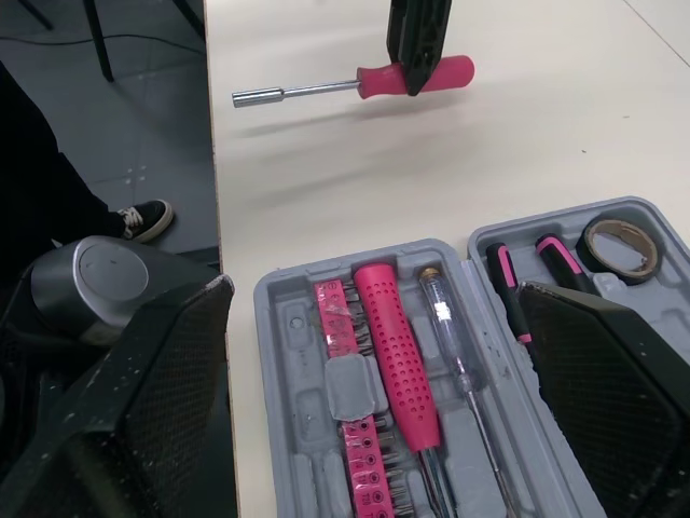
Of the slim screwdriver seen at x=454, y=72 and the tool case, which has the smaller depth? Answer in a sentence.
Of the slim screwdriver seen at x=454, y=72 and the tool case, nearest the camera position is the tool case.

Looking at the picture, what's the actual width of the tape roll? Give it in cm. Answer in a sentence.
Width-wise, the tape roll comes in at 4.5 centimetres.

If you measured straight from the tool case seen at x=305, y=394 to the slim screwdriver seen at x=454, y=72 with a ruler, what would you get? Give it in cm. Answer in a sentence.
The slim screwdriver seen at x=454, y=72 lies at a distance from the tool case seen at x=305, y=394 of about 25.9 centimetres.

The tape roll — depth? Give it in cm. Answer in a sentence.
The tape roll is at a depth of 25.3 centimetres.

